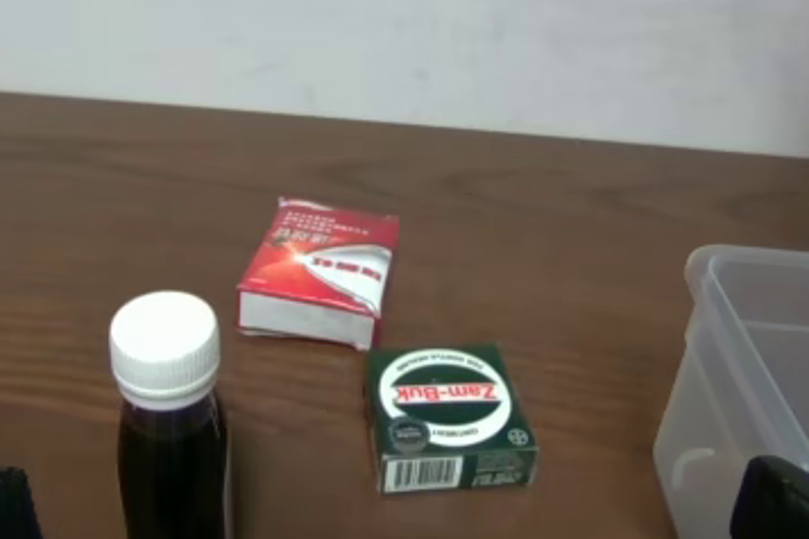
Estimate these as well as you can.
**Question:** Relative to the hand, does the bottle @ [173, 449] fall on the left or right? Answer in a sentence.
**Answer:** The side of the gripper that the bottle @ [173, 449] is on is the left.

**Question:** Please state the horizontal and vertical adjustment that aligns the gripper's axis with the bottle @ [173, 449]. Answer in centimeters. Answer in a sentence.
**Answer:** To line the gripper up with the bottle @ [173, 449] in its own frame, it should move 5.5 cm to the left and 7.2 cm down.

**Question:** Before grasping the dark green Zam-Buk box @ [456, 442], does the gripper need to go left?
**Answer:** No.

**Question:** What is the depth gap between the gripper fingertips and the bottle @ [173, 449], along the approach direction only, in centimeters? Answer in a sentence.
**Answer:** The along-axis distance from the fingertips to the bottle @ [173, 449] works out to 8.9 cm.

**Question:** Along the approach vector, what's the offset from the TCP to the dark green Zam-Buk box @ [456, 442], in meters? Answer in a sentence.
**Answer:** The fingertips would draw level with the dark green Zam-Buk box @ [456, 442] after a forward move of 0.154 m.

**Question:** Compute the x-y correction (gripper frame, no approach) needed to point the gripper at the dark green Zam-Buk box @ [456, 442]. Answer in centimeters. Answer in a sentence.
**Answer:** To center the dark green Zam-Buk box @ [456, 442] on the tool axis, the gripper moves 3.5 cm to the right and 12.7 cm down.

